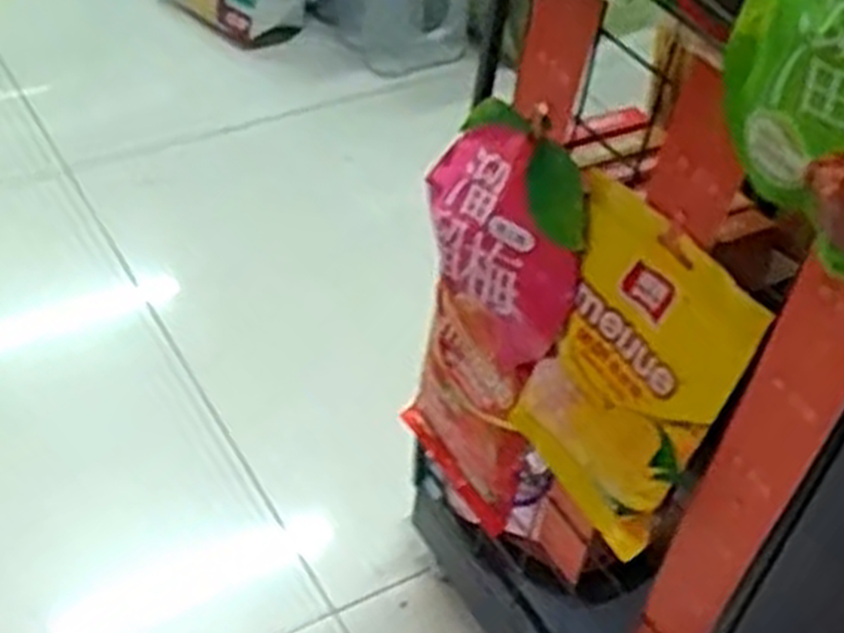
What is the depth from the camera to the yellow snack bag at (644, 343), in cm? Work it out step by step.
Edges: (594, 172), (629, 560)
Real size parallel to the image plane ≈ 23.5 cm
Size in pixels = sqrt((629 - 594)^2 + (560 - 172)^2) = 390 px
Focal length ≈ 1090 px
Distance from the camera = focal length * real size / size in pixels = 1090 * 23.5 / 390 = 65.7 cm
